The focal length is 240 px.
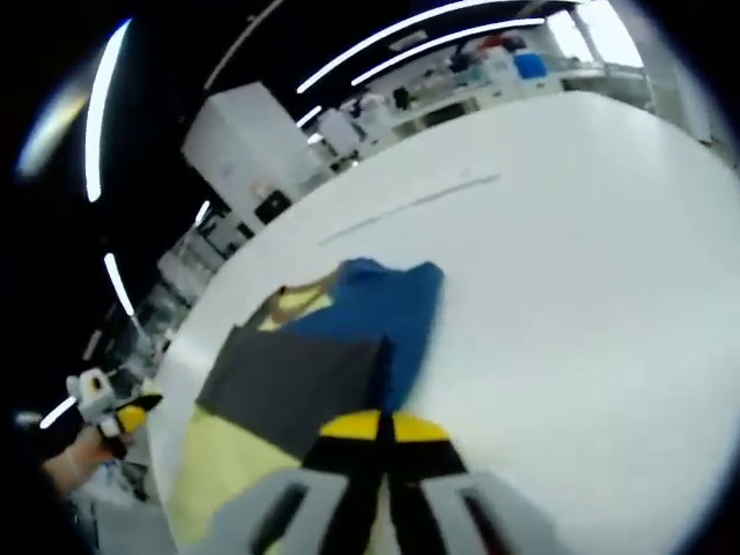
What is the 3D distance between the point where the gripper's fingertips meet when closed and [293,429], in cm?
7.6

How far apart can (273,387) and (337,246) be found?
9.08 inches

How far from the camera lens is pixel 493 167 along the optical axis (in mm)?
259

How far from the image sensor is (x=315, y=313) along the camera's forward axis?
222 millimetres

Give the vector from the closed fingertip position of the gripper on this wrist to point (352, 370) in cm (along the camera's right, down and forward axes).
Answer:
(-2.8, -1.3, 0.8)

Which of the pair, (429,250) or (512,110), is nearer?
(429,250)

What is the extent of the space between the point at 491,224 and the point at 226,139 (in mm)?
3138

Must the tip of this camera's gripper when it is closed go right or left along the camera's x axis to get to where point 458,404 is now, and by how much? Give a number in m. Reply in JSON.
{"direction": "right", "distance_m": 0.028}

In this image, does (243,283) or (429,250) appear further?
(243,283)

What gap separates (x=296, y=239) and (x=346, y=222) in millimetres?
194

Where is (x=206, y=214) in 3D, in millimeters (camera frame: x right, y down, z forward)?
(-4107, -1964, 4371)

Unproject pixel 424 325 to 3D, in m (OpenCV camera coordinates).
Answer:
(0.026, 0.017, 0.143)

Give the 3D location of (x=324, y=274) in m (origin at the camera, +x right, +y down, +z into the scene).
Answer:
(-0.072, -0.030, 0.303)

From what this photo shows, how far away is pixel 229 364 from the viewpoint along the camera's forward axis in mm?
237

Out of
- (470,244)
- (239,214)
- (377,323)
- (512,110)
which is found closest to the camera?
(377,323)

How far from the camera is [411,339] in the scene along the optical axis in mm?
141

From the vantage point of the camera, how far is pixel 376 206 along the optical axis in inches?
14.63

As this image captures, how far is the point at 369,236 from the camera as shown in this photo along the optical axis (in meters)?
0.306

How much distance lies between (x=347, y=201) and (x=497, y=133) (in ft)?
1.157

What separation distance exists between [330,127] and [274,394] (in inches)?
96.84

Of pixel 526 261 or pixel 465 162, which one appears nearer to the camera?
pixel 526 261

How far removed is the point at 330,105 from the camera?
4.338 m

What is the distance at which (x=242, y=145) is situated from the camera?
199.9cm

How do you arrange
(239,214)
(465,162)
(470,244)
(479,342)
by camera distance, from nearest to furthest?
(479,342), (470,244), (465,162), (239,214)

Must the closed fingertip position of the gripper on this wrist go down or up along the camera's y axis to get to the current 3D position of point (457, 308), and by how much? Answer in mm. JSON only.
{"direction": "up", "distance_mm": 49}

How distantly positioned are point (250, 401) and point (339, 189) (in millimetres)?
658

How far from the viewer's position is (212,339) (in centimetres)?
45.2
